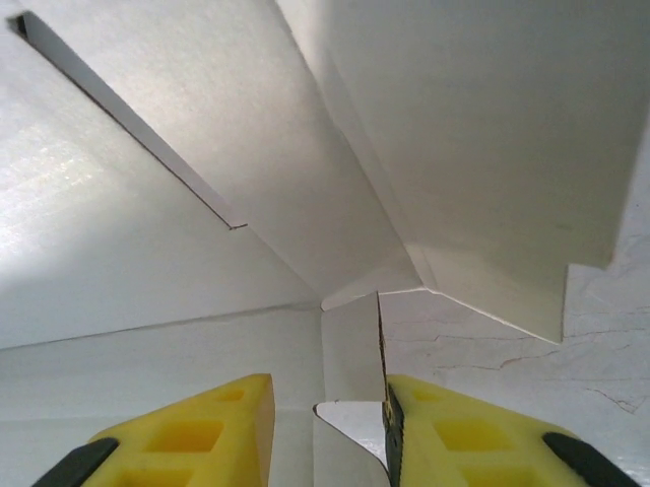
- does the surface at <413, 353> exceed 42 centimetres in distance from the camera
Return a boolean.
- False
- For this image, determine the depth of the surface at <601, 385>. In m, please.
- It's about 0.188 metres away.
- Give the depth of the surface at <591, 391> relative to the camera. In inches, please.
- The depth is 7.5 inches.
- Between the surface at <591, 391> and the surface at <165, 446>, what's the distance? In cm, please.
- Estimated: 20.3 centimetres.
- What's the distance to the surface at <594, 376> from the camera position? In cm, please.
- Close to 18.9 centimetres.
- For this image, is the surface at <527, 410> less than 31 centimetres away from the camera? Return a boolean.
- True
